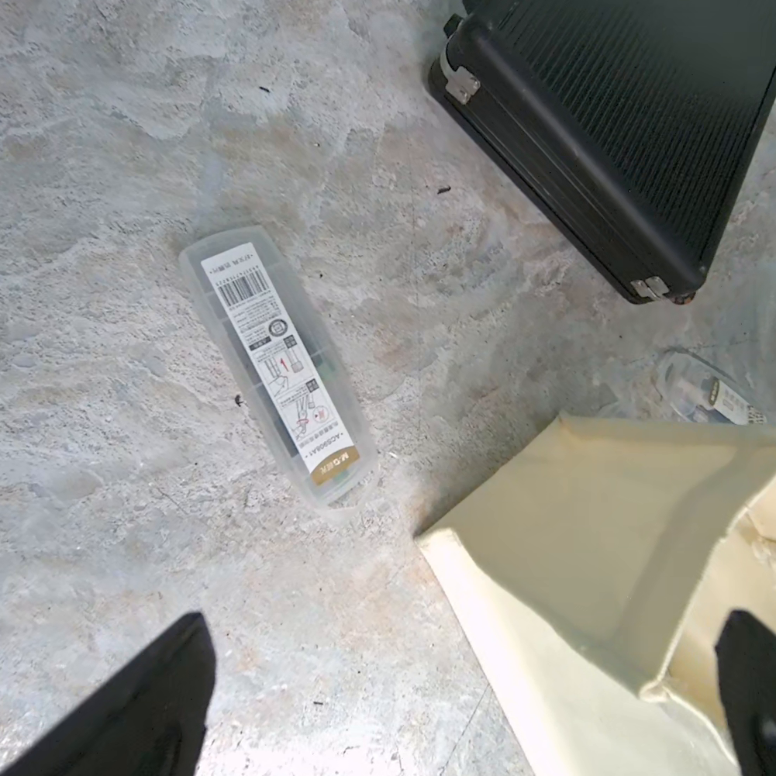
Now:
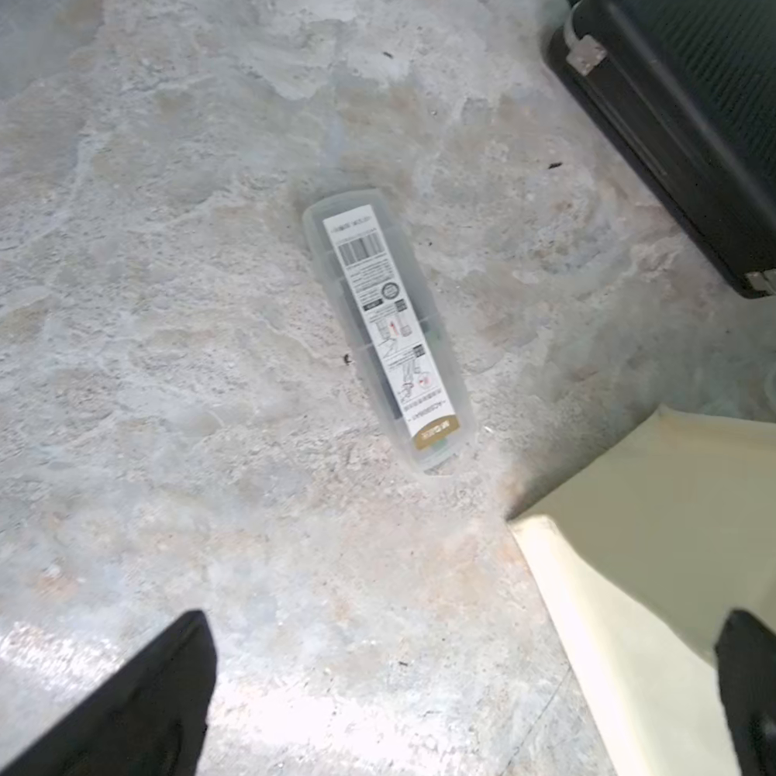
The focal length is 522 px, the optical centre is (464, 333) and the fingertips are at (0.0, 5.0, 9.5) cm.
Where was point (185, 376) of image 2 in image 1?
[56, 435]
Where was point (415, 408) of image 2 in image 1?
[312, 444]
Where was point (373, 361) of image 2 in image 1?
[264, 401]
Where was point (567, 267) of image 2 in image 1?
[463, 288]
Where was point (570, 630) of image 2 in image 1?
[483, 643]
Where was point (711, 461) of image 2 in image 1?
[599, 466]
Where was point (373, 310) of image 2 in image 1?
[260, 349]
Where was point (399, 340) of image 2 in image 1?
[291, 377]
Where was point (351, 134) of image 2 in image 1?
[229, 171]
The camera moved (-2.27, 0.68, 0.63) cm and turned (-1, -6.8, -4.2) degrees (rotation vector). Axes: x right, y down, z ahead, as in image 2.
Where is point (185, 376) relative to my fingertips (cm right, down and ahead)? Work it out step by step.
In image 1: (56, 435)
Lens distortion: small
Without the rotation = (56, 435) rotated by (1, 6.8, 4.2) degrees = (143, 392)
Disparity in x = 143 - 185 = -42 px
Pixels from centre = 143 - 464 = -321 px
Depth = (focal length * move right - pixels from centre * move ahead) / disparity = (522 * (-2.27) - (-321) * 0.63) / (-42) = (-1184.94 - (-202.23)) / (-42) = -982.71 / (-42) = 23.4 cm
Right of the camera = (x - centre x) * depth / focal length = (185 - 464) * 23.4 / 522 = -12.5 cm
Down from the camera = (y - centre y) * depth / focal length = (376 - 333) * 23.4 / 522 = 1.9 cm
From the fingertips = (right, down, depth) - fingertips = (-12.5, 1.9, 23.4) - (0.0, 5.0, 9.5) = (-12.5, -3.1, 13.9) cm
Would the fingertips close on that exact spot? no
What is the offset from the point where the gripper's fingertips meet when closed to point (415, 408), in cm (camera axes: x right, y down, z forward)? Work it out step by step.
In image 1: (312, 444)
Lens distortion: small
Without the rotation = (312, 444) rotated by (1, 6.8, 4.2) degrees = (371, 423)
Disparity in x = 371 - 415 = -44 px
Pixels from centre = 371 - 464 = -93 px
Depth = (focal length * move right - pixels from centre * move ahead) / disparity = (522 * (-2.27) - (-93) * 0.63) / (-44) = (-1184.94 - (-58.59)) / (-44) = -1126.35 / (-44) = 25.6 cm
Right of the camera: about -2.4 cm
Down from the camera: about 3.5 cm
From the fingertips = (right, down, depth) - fingertips = (-2.4, 3.5, 25.6) - (0.0, 5.0, 9.5) = (-2.4, -1.5, 16.1) cm
Would the fingertips close on that exact spot? no
